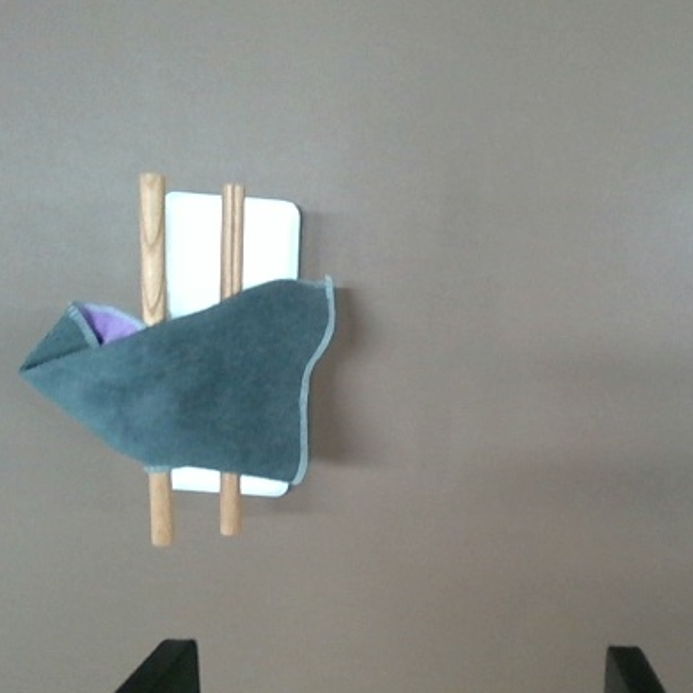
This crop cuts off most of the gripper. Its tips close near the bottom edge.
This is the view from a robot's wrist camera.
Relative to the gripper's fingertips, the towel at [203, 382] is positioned 14.8 centimetres left, 6.4 centimetres up and 28.6 centimetres forward.
